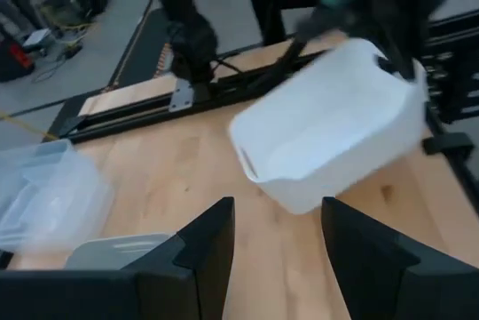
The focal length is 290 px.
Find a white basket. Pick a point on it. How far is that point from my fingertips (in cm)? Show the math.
Where the fingertips would meet: at (278, 213), depth ≈ 11.0 cm
White basket: at (28, 201), depth ≈ 53.4 cm
Ahead = object depth - fingertip depth = 53.4 - 11.0 = 42.4 cm
Right of the fingertips ≈ -43.0 cm
Down from the fingertips ≈ 5.2 cm
Distance = √(ahead² + right² + down²) = √(42.4² + (-43.0)² + 5.2²) = 60.6 cm
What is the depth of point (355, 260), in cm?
7.8
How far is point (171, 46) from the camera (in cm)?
49.4
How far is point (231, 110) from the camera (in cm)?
57.3
